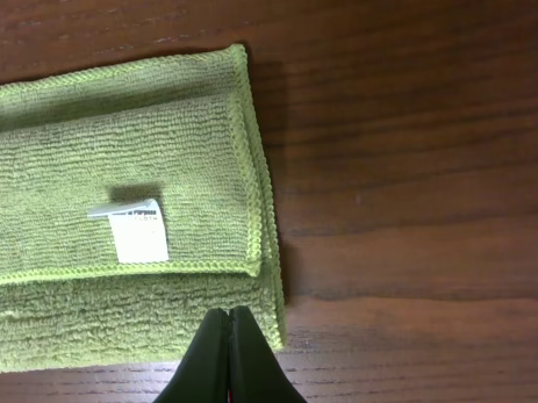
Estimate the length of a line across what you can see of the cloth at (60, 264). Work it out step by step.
Physical span ≈ 12.1 cm
Edge pixels: (41, 80), (72, 366)
Apparent span = √((72 − 41)² + (366 − 80)²) = 288 px
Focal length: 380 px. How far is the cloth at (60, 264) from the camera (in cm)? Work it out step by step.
Distance = focal length × physical span ÷ apparent span = 380 × 12.1 ÷ 288 = 16.0 cm
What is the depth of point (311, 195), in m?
0.143
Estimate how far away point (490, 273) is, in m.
0.135
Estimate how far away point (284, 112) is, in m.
0.142
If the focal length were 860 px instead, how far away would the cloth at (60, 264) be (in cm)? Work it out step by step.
Distance = focal length × physical span ÷ apparent span = 860 × 12.1 ÷ 288 = 36.1 cm
